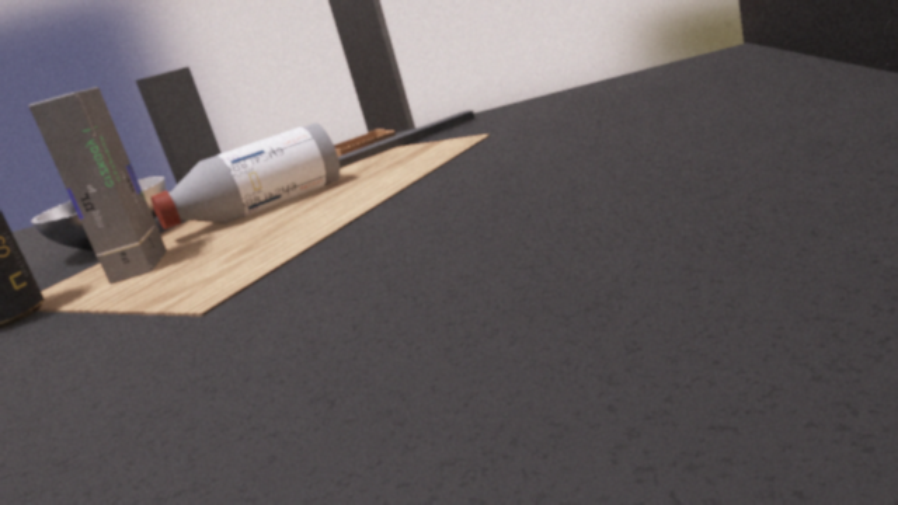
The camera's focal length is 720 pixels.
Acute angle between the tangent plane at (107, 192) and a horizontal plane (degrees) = 90
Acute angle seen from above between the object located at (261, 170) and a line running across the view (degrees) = 33
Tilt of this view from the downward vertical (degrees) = 71
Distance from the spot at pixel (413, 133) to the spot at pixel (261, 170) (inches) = 8.1
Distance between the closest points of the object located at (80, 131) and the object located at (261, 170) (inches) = 0.4
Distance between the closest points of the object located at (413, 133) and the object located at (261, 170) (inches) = 0.9
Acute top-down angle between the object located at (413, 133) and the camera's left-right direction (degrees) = 32
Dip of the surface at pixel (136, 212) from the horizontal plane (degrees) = 90
